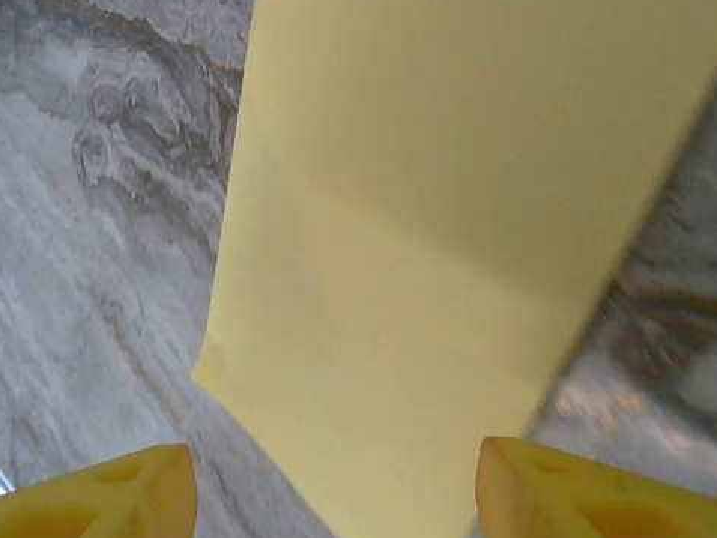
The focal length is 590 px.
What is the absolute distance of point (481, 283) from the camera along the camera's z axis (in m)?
0.122

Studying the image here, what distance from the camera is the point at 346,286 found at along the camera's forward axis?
0.477 ft

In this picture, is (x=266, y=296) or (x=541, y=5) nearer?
(x=541, y=5)

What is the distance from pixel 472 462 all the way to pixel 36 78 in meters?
0.219

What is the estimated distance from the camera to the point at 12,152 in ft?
0.865

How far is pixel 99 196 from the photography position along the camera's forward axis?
0.715 feet

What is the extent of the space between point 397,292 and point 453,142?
0.123 ft

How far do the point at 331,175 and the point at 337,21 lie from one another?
0.034 meters

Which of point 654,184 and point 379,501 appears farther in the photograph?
point 379,501

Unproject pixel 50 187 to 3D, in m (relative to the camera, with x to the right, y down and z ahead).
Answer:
(-0.133, -0.035, 0.246)

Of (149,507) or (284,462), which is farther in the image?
(284,462)

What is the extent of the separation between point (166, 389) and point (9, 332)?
6.65 inches

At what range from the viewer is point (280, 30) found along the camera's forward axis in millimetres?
138

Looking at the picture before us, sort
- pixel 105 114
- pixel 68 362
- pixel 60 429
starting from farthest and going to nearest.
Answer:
pixel 60 429 → pixel 68 362 → pixel 105 114

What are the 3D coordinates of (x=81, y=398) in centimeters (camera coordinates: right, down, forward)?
(-13.5, 6.3, 28.0)

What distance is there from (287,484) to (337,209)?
0.094m

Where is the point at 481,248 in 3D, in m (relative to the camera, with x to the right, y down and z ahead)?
(0.025, -0.004, 0.120)

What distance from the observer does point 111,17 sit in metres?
0.183

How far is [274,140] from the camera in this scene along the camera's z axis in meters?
0.149

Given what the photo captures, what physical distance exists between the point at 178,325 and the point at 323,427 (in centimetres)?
7.0

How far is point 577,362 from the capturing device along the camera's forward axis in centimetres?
11.2

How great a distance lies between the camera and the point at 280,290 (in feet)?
0.531

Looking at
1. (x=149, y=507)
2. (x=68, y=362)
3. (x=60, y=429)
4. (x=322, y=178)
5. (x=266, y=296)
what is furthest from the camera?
(x=60, y=429)
